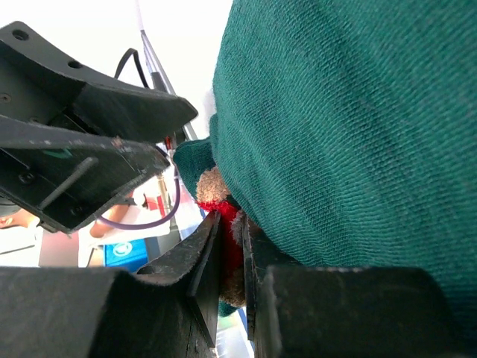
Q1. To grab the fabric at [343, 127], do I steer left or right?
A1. Right.

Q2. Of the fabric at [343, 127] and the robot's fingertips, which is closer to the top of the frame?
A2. The fabric at [343, 127].

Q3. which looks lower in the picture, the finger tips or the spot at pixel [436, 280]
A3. The spot at pixel [436, 280].

